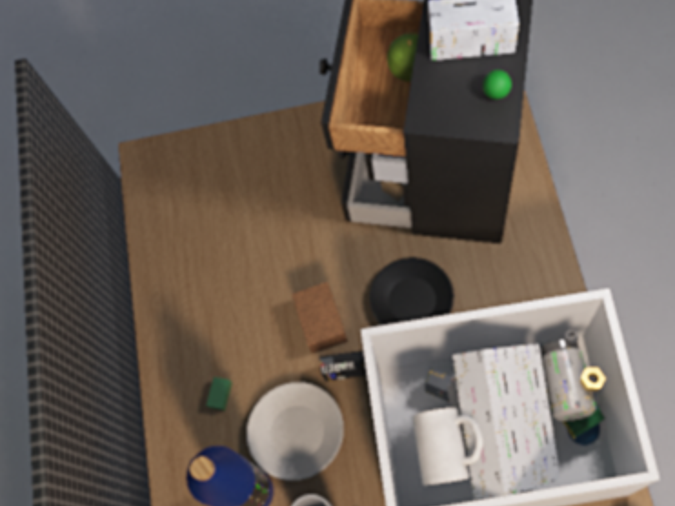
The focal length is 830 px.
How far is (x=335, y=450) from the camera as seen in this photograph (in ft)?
4.75

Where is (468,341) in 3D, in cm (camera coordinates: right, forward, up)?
(22.7, 142.1, -15.3)

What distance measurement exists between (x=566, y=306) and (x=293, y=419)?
52.8cm

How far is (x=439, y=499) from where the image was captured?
4.636 ft

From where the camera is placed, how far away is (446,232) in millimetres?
1569

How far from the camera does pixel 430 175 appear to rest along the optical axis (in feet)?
4.49

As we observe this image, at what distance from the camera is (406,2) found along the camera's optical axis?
1.38 meters

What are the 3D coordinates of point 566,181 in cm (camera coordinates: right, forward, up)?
(72.0, 256.6, 22.6)

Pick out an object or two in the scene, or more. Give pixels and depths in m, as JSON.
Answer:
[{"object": "plate", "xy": [410, 292], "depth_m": 1.562}, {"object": "box", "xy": [473, 26], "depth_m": 1.229}]

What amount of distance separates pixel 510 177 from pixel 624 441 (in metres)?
0.46

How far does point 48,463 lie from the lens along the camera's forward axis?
1229 millimetres

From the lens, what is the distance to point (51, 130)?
5.085 feet

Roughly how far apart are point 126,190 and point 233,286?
1.041 ft

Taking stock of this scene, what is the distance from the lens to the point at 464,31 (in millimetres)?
1236

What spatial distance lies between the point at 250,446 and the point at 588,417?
0.59 m
